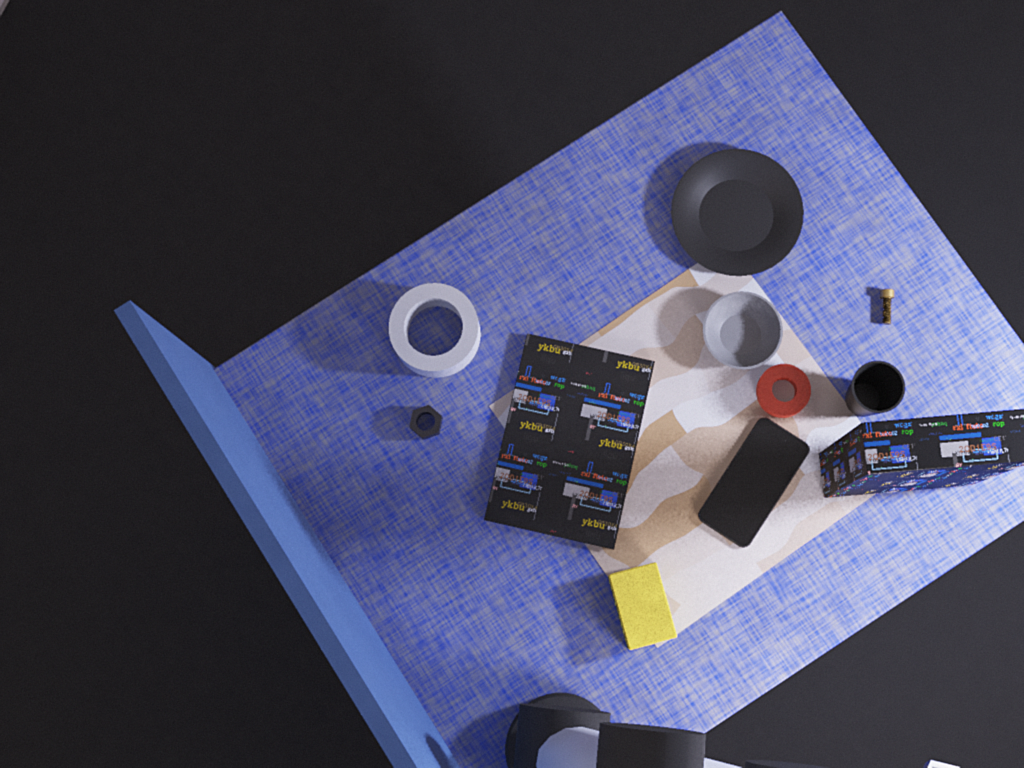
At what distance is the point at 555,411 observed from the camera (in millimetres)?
1946

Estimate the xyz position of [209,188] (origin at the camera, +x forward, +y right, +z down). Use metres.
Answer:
(2.764, -0.556, -0.359)

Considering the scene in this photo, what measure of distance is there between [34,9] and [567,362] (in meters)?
1.475

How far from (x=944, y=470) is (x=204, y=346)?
1475mm

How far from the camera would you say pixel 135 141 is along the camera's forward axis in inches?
109.61

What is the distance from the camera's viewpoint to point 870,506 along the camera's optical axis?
1923mm

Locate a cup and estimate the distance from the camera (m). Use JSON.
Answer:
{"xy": [875, 389], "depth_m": 1.943}

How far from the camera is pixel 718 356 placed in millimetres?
1936

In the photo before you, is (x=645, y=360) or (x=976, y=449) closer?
(x=976, y=449)

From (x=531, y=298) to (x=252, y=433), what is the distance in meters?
0.405

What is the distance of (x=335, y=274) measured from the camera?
272.9cm

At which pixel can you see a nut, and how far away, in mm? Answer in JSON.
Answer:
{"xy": [421, 412], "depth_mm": 1942}

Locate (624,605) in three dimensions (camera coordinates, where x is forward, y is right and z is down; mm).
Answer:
(1877, 140, 276)

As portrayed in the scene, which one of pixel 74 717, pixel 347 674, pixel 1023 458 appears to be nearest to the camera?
pixel 347 674

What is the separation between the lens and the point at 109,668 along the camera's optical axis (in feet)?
8.608

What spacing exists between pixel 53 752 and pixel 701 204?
149.3 centimetres

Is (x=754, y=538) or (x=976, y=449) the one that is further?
(x=754, y=538)

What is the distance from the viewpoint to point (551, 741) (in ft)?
5.445

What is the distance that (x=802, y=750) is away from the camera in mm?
2563
